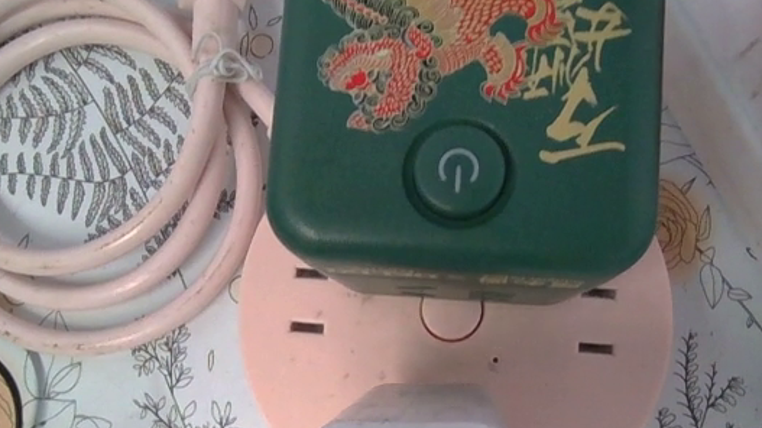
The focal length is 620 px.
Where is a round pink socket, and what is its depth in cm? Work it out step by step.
Pixel: (570, 359)
Edges: (242, 344), (667, 369)
Apparent span = √((667 − 242)² + (369 − 344)²) = 426 px
True span ≈ 9.8 cm
Depth = focal length × true span ÷ apparent span = 620 × 9.8 ÷ 426 = 14.3 cm
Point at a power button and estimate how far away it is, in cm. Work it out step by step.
Pixel: (459, 167)
Edges: (409, 172), (505, 172)
Apparent span = 505 − 409 = 96 px
True span ≈ 1.3 cm
Depth = focal length × true span ÷ apparent span = 620 × 1.3 ÷ 96 = 8.4 cm
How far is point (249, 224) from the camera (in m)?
0.17
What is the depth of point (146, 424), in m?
0.17
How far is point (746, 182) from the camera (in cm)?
15.3
